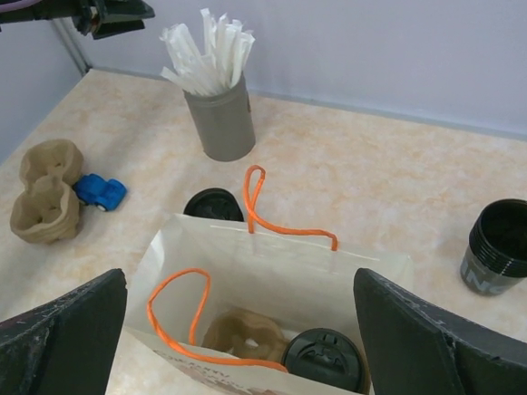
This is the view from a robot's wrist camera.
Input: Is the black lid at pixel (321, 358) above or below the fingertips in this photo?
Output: below
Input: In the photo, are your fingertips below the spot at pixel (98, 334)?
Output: no
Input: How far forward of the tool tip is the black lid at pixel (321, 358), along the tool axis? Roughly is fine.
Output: 8 cm
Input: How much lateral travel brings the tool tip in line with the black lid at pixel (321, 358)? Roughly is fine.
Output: right by 8 cm
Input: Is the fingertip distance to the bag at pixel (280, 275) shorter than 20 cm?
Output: no
